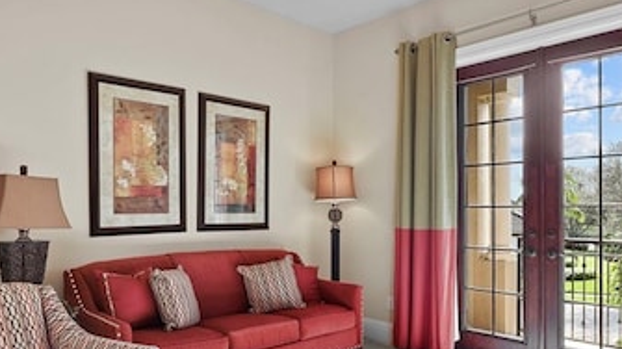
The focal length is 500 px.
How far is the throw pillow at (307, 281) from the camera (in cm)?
399.4
